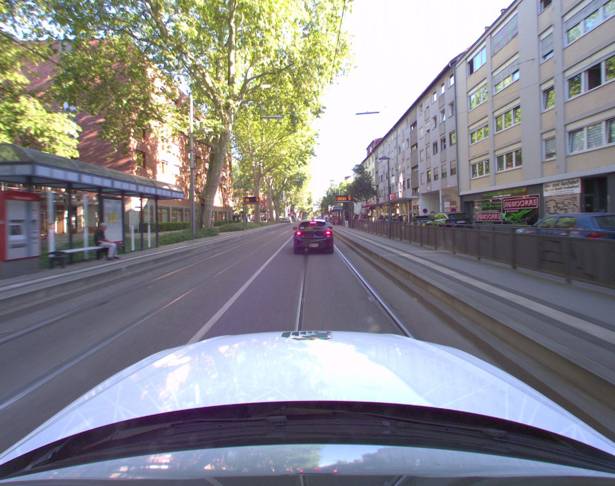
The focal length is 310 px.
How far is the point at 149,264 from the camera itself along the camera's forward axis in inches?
372

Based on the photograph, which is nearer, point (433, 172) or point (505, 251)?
point (505, 251)

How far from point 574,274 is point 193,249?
39.7 feet

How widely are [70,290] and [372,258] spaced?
7910 mm

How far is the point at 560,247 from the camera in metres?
5.67

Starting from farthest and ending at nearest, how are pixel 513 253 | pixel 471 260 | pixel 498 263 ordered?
pixel 471 260, pixel 498 263, pixel 513 253

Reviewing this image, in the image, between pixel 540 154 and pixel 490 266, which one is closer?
pixel 490 266

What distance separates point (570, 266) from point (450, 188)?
27625 millimetres

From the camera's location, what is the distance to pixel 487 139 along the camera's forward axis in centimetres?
2268

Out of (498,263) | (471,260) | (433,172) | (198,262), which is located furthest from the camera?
(433,172)

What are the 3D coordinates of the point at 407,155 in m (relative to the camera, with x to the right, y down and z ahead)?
(13.86, -12.17, 41.80)

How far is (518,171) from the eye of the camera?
19665 millimetres

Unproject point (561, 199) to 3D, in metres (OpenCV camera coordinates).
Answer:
(13.78, -2.41, 16.70)

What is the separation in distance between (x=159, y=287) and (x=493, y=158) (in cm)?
2362

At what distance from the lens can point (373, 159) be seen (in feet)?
215

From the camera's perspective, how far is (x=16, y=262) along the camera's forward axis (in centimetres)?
704

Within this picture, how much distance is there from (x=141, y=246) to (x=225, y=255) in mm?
3836

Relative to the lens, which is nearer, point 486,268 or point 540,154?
point 486,268

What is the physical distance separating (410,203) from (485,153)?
1935 cm

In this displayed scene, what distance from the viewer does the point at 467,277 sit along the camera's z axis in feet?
19.4

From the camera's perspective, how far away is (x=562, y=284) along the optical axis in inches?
212

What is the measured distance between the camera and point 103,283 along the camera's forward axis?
711 cm

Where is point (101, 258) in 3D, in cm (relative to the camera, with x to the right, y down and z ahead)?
(-690, 48, 1019)
